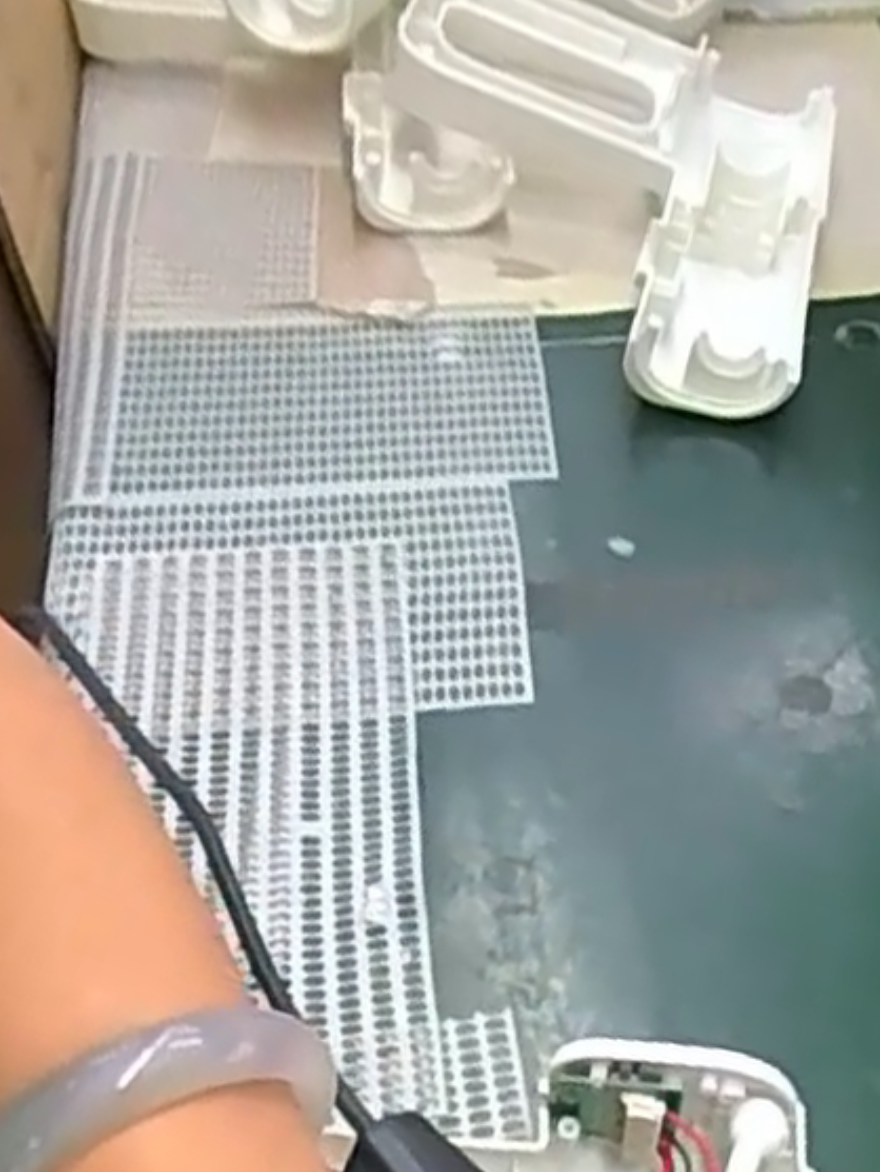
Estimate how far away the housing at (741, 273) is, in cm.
58.1
